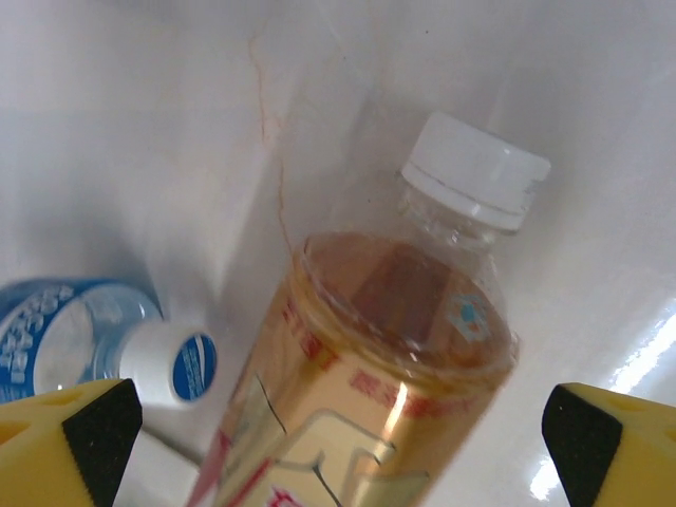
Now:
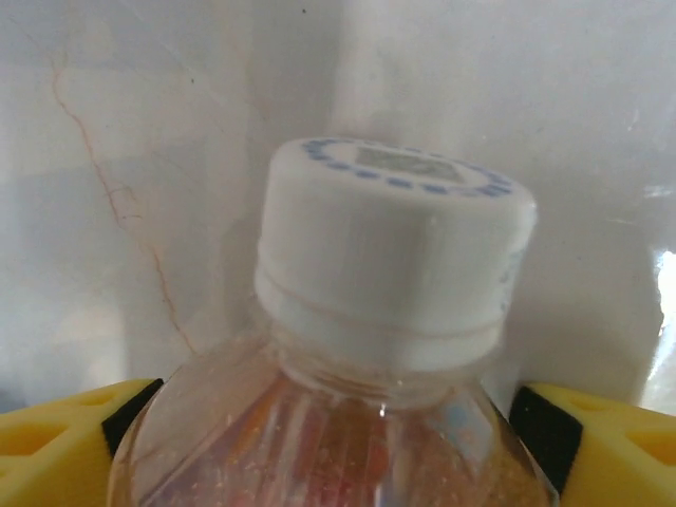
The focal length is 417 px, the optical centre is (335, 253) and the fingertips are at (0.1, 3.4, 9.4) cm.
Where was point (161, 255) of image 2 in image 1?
[285, 165]
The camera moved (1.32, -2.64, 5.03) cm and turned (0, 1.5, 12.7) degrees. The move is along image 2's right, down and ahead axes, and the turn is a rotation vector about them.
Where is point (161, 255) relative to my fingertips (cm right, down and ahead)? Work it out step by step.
Same point in image 1: (285, 165)
Lens distortion: small
With the camera's turn undone = (285, 165) rotated by (0, -1.5, -12.7) degrees = (256, 179)
Shift in x = 256 - 161 = 95 px
Pixels from centre = 256 - 335 = -79 px
Depth = (focal length * move right - pixels from centre * move ahead) / shift = (417 * 1.32 - (-79) * 5.03) / 95 = (550.44 - (-397.37)) / 95 = 947.81 / 95 = 10.0 cm
Right of the camera = (x - centre x) * depth / focal length = (161 - 335) * 10.0 / 417 = -4.2 cm
Down from the camera = (y - centre y) * depth / focal length = (255 - 253) * 10.0 / 417 = 0.0 cm
Offset = (right, down, depth) - fingertips = (-4.2, 0.0, 10.0) - (0.1, 3.4, 9.4) = (-4.3, -3.4, 0.6) cm
If I closed now, would that point be between the fingertips? no
